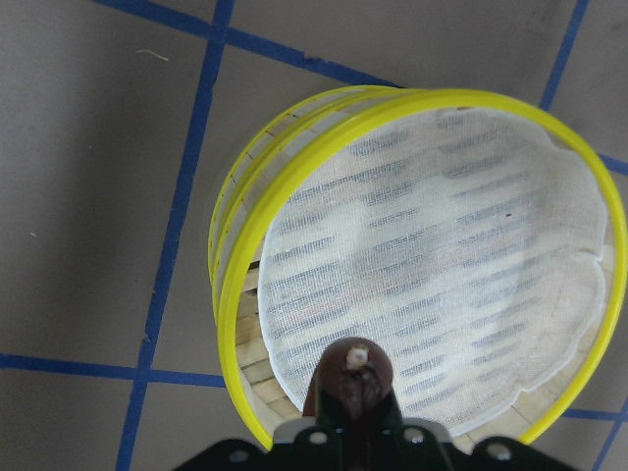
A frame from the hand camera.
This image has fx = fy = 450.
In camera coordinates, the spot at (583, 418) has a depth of 46cm.
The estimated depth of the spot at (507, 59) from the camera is 33cm.
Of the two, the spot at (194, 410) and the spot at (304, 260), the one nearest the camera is the spot at (304, 260).
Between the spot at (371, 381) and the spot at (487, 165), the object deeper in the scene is the spot at (487, 165).
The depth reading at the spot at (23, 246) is 28cm.
